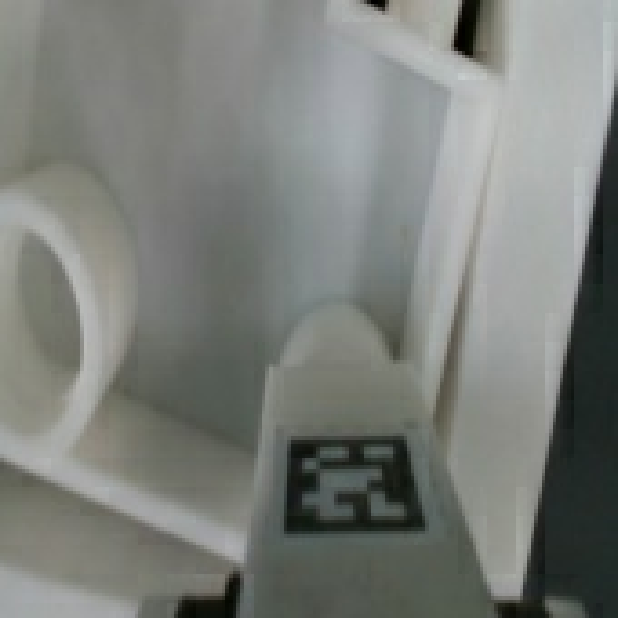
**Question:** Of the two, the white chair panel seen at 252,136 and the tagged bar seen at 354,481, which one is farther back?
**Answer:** white chair panel

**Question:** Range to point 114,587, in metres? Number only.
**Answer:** 0.131

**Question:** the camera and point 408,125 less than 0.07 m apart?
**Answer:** no

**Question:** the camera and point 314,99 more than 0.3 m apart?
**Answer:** no

